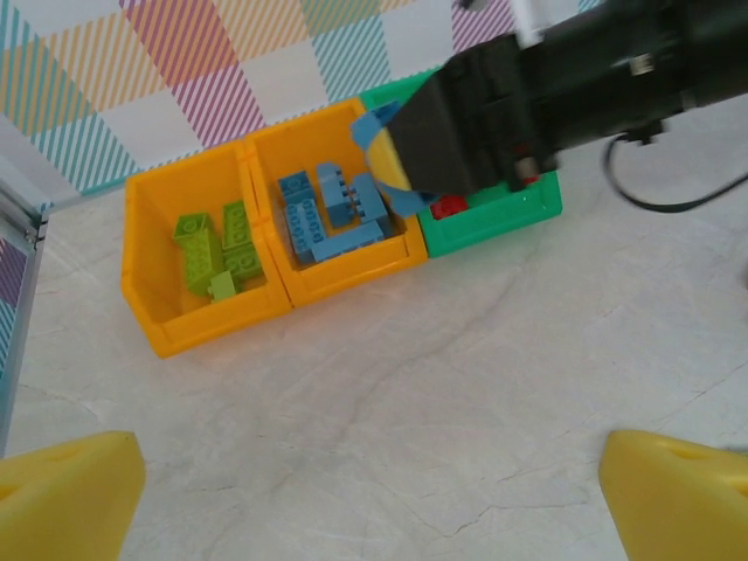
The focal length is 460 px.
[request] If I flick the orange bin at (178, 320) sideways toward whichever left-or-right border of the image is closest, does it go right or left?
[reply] left
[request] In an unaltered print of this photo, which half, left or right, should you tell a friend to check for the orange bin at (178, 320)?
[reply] left
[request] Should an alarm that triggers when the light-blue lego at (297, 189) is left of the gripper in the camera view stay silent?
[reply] no
